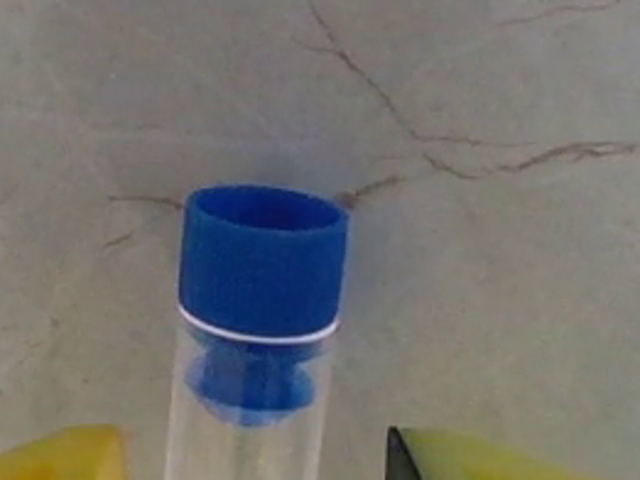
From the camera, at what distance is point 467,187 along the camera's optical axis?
0.317 ft

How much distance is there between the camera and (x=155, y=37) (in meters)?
0.094

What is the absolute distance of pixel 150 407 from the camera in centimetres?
10.6

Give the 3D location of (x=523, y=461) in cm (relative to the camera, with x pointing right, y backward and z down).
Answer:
(1.7, -8.6, 1.8)

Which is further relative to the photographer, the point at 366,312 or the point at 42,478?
the point at 366,312

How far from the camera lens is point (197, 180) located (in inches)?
3.85

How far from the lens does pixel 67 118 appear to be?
3.80 inches

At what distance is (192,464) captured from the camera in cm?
10.7

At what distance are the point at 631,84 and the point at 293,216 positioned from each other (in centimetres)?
3.5

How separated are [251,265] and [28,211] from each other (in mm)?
27

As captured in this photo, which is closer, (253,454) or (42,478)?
(42,478)

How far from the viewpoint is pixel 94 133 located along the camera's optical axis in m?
0.097

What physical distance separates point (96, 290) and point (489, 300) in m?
0.041

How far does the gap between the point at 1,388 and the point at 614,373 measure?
6.5 centimetres

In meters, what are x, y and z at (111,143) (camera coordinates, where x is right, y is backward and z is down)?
(-0.021, -0.097, -0.010)

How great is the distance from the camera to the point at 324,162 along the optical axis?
97mm

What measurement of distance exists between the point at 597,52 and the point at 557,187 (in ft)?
0.045

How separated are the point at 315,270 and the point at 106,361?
0.096 ft

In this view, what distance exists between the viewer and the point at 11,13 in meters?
0.094

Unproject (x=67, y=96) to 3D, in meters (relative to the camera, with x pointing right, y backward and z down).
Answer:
(-0.026, -0.096, -0.015)
